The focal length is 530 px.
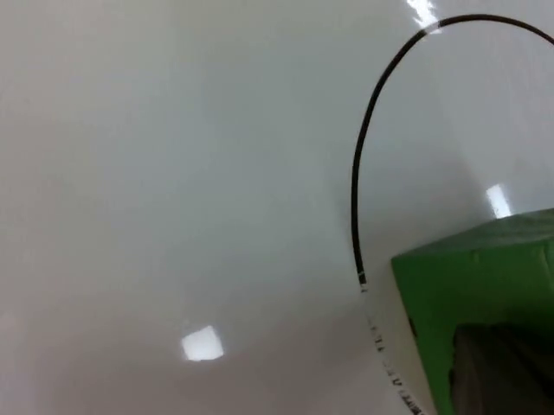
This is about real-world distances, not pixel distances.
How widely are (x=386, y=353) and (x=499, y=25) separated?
0.13 meters

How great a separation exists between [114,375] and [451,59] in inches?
5.80

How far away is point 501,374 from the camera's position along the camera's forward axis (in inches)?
3.67

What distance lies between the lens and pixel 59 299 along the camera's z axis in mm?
123

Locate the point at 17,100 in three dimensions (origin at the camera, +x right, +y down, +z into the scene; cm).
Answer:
(-6.2, -2.7, 12.6)

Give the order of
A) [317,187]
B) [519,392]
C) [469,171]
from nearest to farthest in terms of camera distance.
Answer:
[519,392], [317,187], [469,171]

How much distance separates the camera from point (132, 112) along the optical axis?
5.38 inches

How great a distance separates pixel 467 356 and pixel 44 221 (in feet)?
0.32

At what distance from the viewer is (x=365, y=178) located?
162 mm

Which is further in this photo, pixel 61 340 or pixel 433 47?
pixel 433 47

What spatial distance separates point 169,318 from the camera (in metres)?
0.13

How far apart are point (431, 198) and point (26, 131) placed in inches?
4.66

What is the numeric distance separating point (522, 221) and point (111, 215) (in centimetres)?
11.5

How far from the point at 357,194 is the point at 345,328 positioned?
39mm

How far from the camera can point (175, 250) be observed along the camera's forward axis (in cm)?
13.5

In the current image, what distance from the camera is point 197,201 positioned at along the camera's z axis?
14.0 centimetres

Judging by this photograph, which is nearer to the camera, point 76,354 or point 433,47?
point 76,354

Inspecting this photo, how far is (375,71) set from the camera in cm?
17.1

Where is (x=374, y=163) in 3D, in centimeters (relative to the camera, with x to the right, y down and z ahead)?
(2.9, -1.6, 16.5)

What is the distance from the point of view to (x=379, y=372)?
15.3 centimetres

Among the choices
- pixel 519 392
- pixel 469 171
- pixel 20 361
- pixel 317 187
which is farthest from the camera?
pixel 469 171

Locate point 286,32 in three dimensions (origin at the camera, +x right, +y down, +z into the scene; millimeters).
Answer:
(2, -55, 160)

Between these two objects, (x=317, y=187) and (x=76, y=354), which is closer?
(x=76, y=354)
